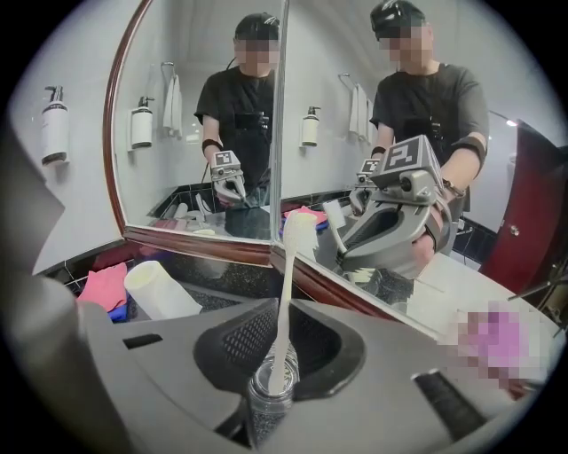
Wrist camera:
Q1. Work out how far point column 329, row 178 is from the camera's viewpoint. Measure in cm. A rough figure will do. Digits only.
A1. 78

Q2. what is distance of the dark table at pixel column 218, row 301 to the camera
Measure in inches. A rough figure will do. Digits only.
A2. 9

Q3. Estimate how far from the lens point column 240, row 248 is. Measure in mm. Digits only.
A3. 180

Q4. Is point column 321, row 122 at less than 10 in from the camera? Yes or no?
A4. no

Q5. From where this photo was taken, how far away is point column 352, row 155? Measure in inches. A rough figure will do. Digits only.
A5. 35

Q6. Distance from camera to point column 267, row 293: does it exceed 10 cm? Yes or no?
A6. yes

